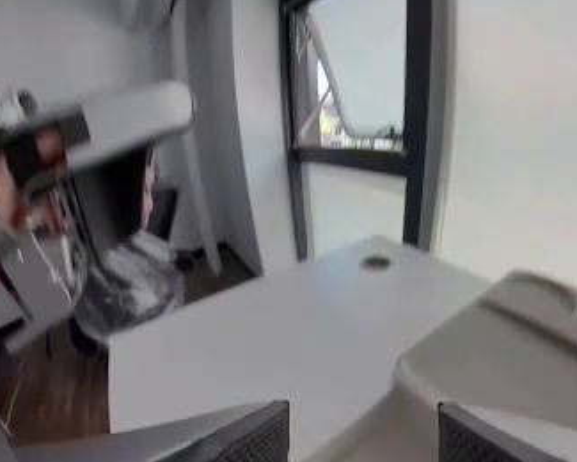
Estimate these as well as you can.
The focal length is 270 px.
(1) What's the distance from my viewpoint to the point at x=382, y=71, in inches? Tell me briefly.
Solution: The distance from the camera to the point at x=382, y=71 is 41.2 in.
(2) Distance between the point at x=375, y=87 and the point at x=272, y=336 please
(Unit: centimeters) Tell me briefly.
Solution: The 3D distance between the point at x=375, y=87 and the point at x=272, y=336 comes to 118.5 cm.
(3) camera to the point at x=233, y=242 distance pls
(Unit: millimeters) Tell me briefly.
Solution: In this image, the depth of the point at x=233, y=242 is roughly 2291 mm.
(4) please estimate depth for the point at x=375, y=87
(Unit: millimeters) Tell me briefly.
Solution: From the lens, the point at x=375, y=87 is about 1133 mm away.
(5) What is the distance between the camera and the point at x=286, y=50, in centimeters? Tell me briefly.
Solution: The point at x=286, y=50 lies at roughly 136.3 cm from the camera.
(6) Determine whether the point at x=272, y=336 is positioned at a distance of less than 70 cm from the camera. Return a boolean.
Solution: True
